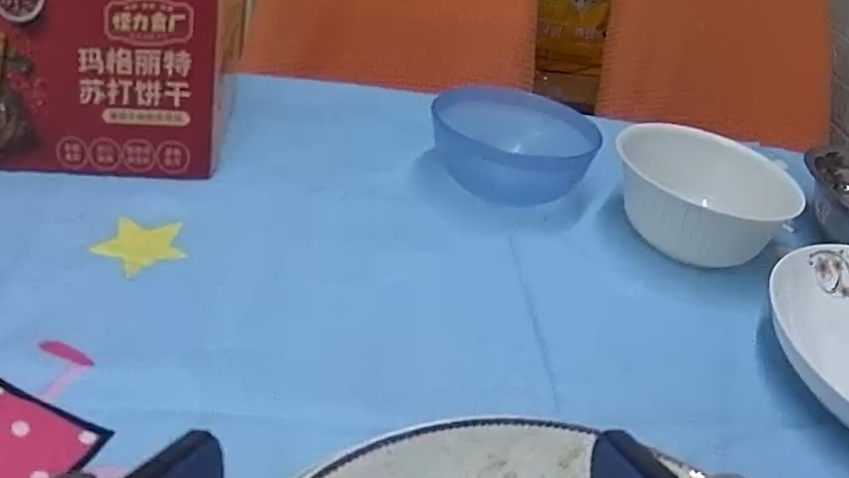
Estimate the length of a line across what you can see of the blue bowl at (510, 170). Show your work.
Actual span ≈ 8.7 cm
Edge pixels: (435, 135), (591, 160)
Apparent span = sqrt((591 - 435)^2 + (160 - 135)^2) = 158 px
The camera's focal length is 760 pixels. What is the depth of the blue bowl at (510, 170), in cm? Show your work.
Depth = focal length * actual span / apparent span = 760 * 8.7 / 158 = 41.8 cm
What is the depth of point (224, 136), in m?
0.451
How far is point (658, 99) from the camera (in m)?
0.997
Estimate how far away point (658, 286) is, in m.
0.388
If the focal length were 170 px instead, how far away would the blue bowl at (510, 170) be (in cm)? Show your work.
Depth = focal length * actual span / apparent span = 170 * 8.7 / 158 = 9.4 cm
